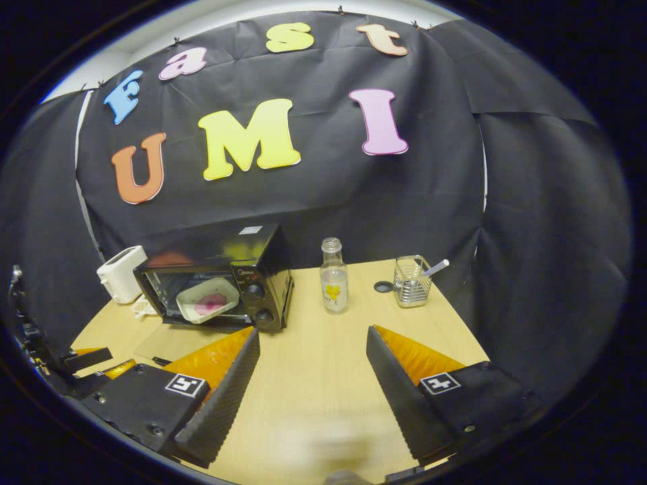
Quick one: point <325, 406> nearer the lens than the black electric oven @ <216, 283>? Yes
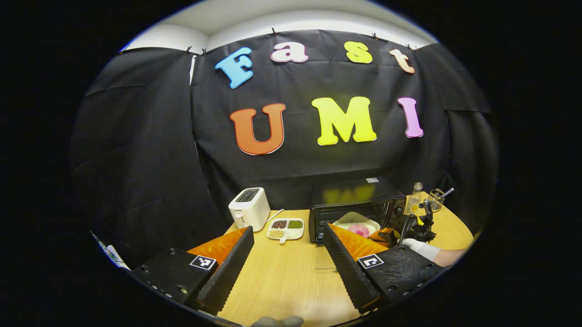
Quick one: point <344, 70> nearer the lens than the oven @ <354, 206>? No
